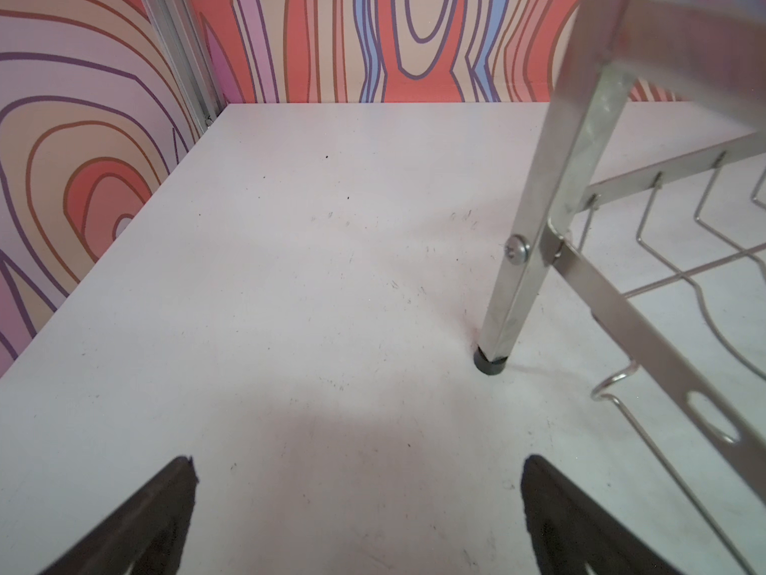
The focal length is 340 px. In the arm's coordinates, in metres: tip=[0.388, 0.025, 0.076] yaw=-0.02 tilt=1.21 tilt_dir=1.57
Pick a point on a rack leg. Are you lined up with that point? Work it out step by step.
Rack leg: pixel (590, 96)
Where the gripper would land if lowered vertically: (365, 527)
Offset right in the image ≈ 0.061 m
Offset up in the image ≈ 0.057 m
Image right, in the arm's axes = (cos(yaw), sin(yaw)) = (cos(-0.02), sin(-0.02)) = (1.000, -0.020)
Image up, in the arm's axes = (-sin(yaw), cos(yaw)) = (0.020, 1.000)
Move = offset right · image right + offset up · image up = 0.061 · (1.000, -0.020) + 0.057 · (0.020, 1.000) = (0.062, 0.056) m
New position = tip + move = (0.388, 0.025) + (0.062, 0.056) = (0.450, 0.081) m
Length of the move = √(0.062² + 0.056²) = 0.084 m
Lined up (within 0.02 m)? 0.084 ≥ 0.02, so no
